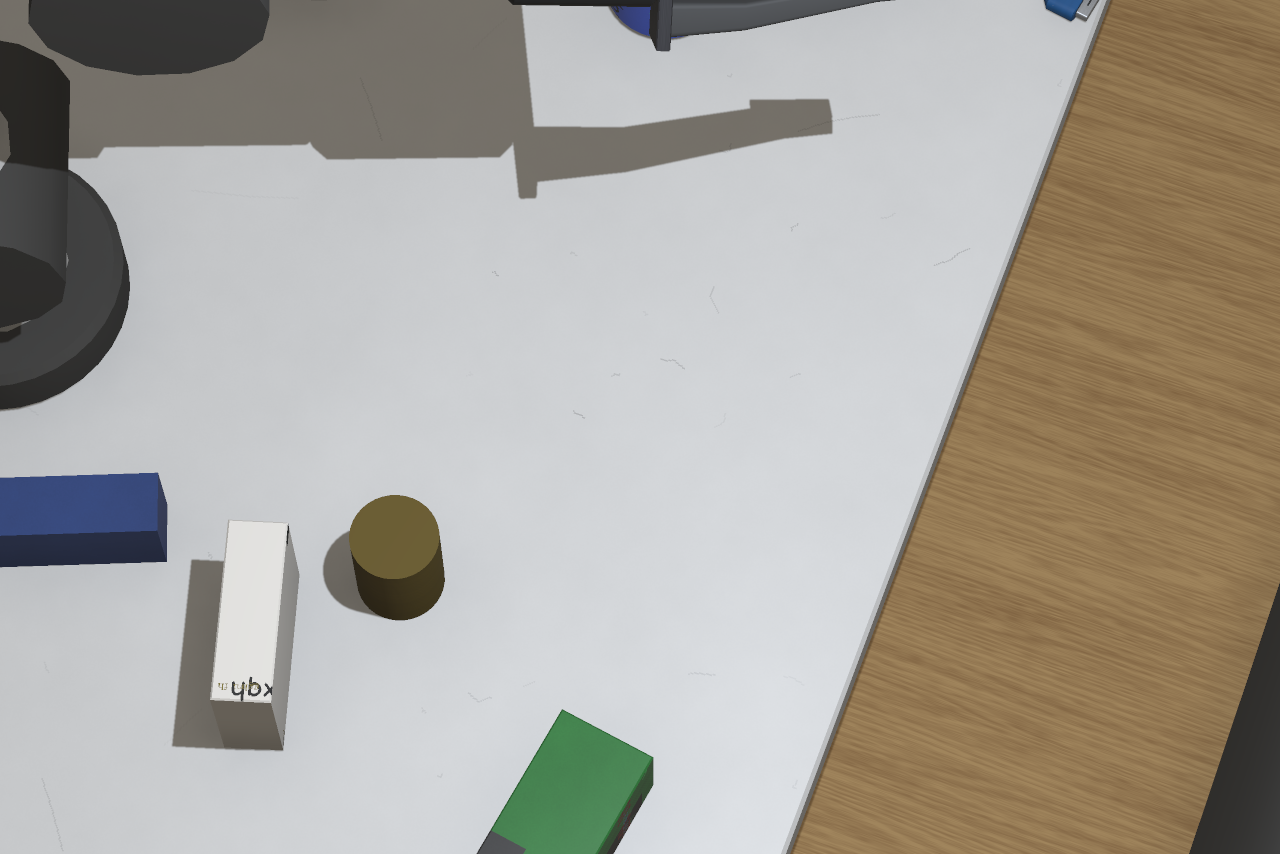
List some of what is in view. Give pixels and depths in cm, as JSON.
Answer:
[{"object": "cylinder", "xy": [397, 557], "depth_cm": 181.5}]

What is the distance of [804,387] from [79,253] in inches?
13.76

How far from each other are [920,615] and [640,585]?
0.678 m

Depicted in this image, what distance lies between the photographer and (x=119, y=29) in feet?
5.170

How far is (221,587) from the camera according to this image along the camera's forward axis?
179.5 cm

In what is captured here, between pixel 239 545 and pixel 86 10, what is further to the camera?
pixel 239 545

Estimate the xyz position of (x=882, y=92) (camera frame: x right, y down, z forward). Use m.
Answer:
(0.119, -0.164, 1.969)

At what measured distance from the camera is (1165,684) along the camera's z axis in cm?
250.2

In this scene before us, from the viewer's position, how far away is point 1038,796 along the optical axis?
8.115 ft

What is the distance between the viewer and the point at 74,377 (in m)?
1.897

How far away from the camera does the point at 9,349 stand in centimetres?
187.6

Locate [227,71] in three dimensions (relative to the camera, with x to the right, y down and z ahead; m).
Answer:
(-0.203, -0.175, 1.973)

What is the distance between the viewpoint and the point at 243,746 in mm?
1833

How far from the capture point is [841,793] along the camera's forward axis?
247.4 centimetres

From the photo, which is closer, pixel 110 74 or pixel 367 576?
pixel 367 576

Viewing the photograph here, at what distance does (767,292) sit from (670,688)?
0.207m

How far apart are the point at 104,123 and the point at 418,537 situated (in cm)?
29.4

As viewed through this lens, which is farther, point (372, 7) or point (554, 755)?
point (372, 7)
